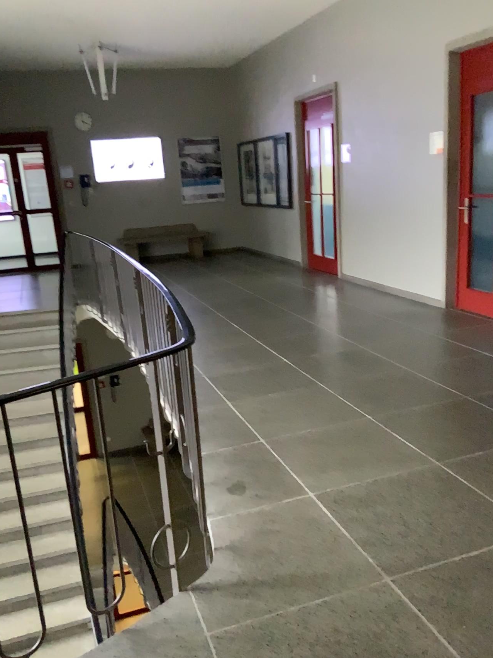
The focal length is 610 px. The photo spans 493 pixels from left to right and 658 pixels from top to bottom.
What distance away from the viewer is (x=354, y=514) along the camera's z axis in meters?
2.66

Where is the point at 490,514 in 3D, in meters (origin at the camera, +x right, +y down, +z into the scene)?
(1.03, 0.78, 2.57)

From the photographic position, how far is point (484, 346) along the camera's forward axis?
485 centimetres

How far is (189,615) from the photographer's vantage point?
83.1 inches

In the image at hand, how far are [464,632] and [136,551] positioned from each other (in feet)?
3.64

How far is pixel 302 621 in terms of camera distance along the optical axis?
2.04 meters

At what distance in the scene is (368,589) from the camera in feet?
7.13

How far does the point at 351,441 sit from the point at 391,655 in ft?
5.10

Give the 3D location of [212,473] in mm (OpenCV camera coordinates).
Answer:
(-176, 743, 3150)

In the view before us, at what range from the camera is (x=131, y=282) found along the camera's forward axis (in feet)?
15.7

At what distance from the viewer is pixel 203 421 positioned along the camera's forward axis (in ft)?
12.5

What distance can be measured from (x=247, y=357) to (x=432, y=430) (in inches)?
74.9

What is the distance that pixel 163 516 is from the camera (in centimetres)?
226

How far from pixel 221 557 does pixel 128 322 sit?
7.86ft

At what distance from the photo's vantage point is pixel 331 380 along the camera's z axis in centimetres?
434

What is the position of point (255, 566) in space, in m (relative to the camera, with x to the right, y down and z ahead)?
(0.04, 0.91, 2.36)
